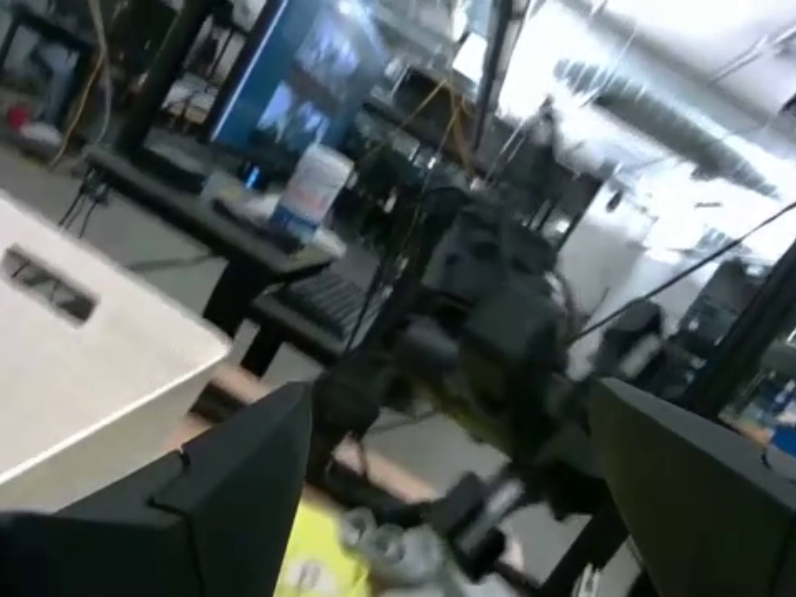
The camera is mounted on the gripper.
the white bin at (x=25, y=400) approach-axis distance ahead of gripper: 25.6 centimeters
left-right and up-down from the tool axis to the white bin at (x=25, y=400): 29.3 centimeters to the left, then 15.1 centimeters down
